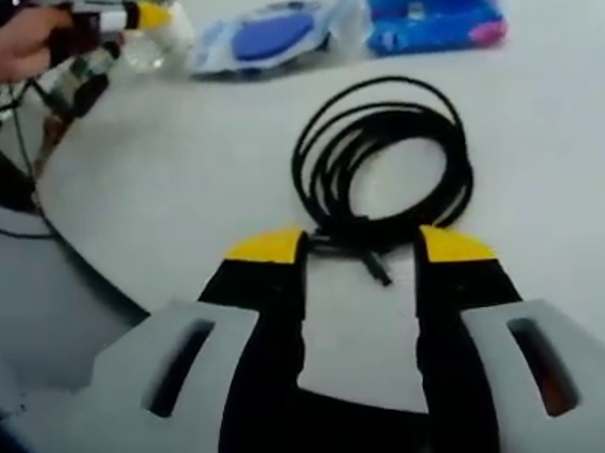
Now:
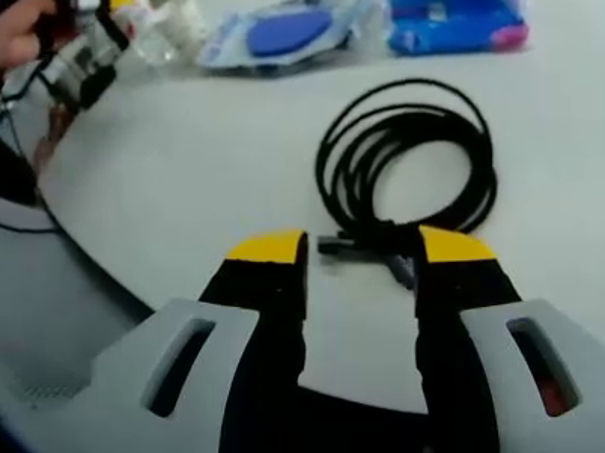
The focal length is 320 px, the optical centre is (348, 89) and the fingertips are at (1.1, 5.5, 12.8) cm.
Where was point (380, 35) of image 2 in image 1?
[359, 35]
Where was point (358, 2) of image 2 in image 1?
[340, 3]
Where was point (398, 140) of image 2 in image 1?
[374, 138]
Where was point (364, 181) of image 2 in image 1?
[341, 179]
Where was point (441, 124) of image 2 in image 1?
[417, 120]
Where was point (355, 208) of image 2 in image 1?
[332, 205]
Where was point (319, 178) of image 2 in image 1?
[297, 177]
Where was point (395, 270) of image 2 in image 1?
[371, 266]
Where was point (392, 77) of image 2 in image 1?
[368, 76]
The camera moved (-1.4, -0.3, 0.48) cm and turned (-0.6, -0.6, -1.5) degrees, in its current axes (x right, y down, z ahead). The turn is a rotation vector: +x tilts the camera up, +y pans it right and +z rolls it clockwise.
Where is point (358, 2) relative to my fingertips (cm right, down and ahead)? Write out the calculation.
Same point in image 1: (340, 3)
Lens distortion: too large to triangulate
Estimated depth ≈ 33.6 cm
Right of the camera ≈ 1.1 cm
Down from the camera ≈ -9.4 cm
From the fingertips = (right, down, depth) - fingertips = (1.1, -9.4, 33.6) - (1.1, 5.5, 12.8) = (0.0, -14.9, 20.8) cm
Between the fingers? no
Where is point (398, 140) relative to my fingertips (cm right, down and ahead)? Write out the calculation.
Same point in image 1: (374, 138)
Lens distortion: small
Corrected for the turn = (374, 138) rotated by (0.6, 0.6, 1.5) degrees = (376, 135)
Disparity in x = 376 - 398 = -22 px
Pixels from centre = 376 - 348 = 28 px
Depth = (focal length * move right - pixels from centre * move ahead) / disparity = (320 * (-1.4) - 28 * 0.48) / (-22) = (-448 - 13.44) / (-22) = -461.44 / (-22) = 21.0 cm
Right of the camera ≈ 3.3 cm
Down from the camera ≈ 3.5 cm
From the fingertips = (right, down, depth) - fingertips = (3.3, 3.5, 21.0) - (1.1, 5.5, 12.8) = (2.2, -2.0, 8.2) cm
Between the fingers? no
